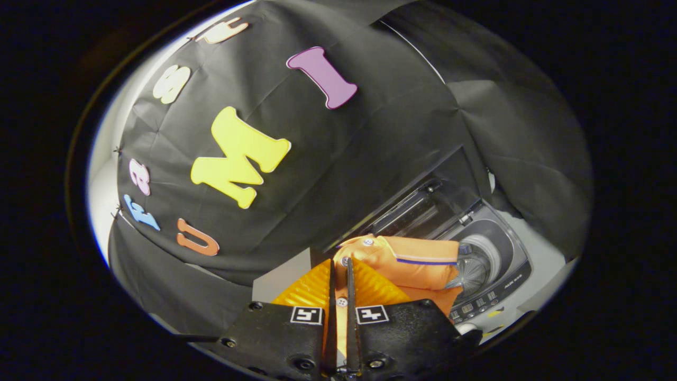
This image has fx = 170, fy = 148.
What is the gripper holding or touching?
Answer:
orange fabric, likely a garment
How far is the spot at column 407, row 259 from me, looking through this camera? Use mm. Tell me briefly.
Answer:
I'd say 138mm.
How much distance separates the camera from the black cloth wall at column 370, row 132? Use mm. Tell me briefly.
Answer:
Close to 631mm.
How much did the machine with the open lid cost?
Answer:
I can't tell its price from the photo.
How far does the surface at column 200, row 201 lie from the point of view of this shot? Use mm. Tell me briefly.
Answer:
I'd say 555mm.
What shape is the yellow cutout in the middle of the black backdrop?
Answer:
It is shaped like the capital letter M.
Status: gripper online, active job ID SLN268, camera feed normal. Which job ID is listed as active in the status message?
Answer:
The active job ID is SLN268.
